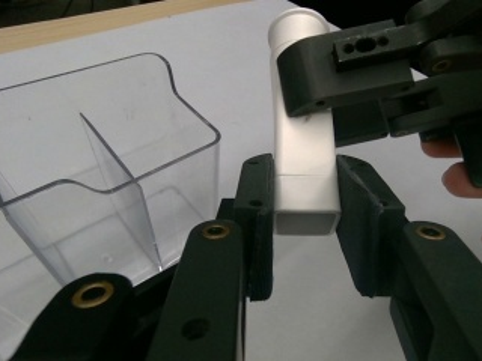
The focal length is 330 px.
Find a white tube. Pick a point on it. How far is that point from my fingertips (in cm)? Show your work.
Where the fingertips would meet: at (311, 186), depth ~ 11.2 cm
White tube: at (306, 191), depth ~ 9.3 cm
Forward = object depth - fingertip depth = 9.3 - 11.2 = -1.9 cm
Right of the fingertips ~ -0.3 cm
Down from the fingertips ~ 0.1 cm
Total distance = sqrt(forward**2 + right**2 + down**2) = sqrt((-1.9)**2 + (-0.3)**2 + 0.1**2) = 1.9 cm
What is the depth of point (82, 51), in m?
0.330
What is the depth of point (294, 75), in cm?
10.7
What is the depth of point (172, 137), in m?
0.192
